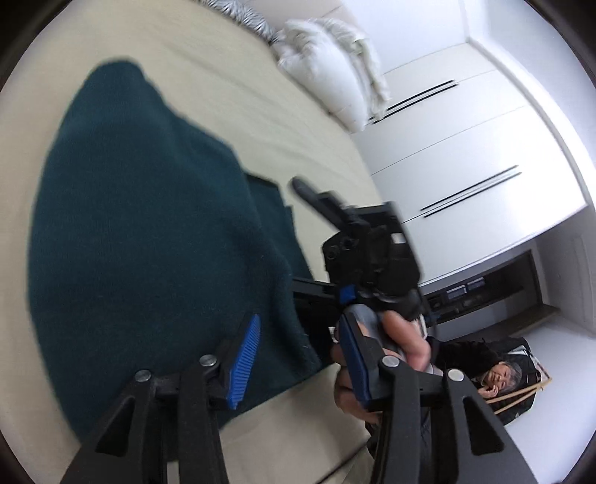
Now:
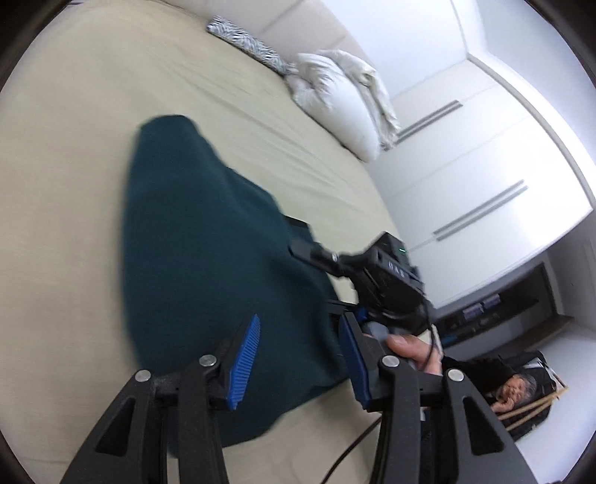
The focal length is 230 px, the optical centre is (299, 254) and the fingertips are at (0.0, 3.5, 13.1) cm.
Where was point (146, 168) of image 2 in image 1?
[76, 115]
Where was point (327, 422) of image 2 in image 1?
[298, 417]
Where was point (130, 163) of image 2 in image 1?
[67, 115]
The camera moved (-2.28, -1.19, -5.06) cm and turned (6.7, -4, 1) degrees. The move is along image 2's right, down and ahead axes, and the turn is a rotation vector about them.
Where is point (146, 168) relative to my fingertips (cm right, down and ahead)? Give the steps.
Match in image 1: (76, 115)
Lens distortion: too large to triangulate
Depth by eye ≈ 17.7 cm
Right of the camera ≈ -15.1 cm
Down from the camera ≈ -8.5 cm
From the fingertips = (right, down, depth) - fingertips = (-15.1, -8.5, 17.7) - (0.0, 3.5, 13.1) = (-15.1, -12.0, 4.6) cm
Between the fingers? no
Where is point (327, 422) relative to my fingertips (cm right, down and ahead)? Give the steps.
Match in image 1: (298, 417)
Lens distortion: too large to triangulate
Depth by eye ≈ 22.3 cm
Right of the camera ≈ 3.3 cm
Down from the camera ≈ 20.4 cm
From the fingertips = (right, down, depth) - fingertips = (3.3, 20.4, 22.3) - (0.0, 3.5, 13.1) = (3.3, 16.9, 9.2) cm
Between the fingers? no
